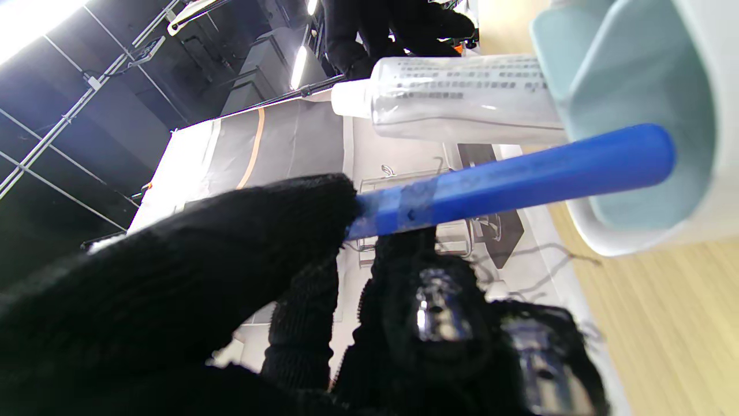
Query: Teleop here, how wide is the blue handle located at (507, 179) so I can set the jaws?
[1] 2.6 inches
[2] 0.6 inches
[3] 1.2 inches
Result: 2
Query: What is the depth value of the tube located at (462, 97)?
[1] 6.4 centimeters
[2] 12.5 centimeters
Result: 2
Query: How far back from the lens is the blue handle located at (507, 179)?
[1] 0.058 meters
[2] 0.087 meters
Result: 2
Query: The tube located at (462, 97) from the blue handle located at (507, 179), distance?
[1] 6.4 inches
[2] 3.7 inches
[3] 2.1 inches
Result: 3
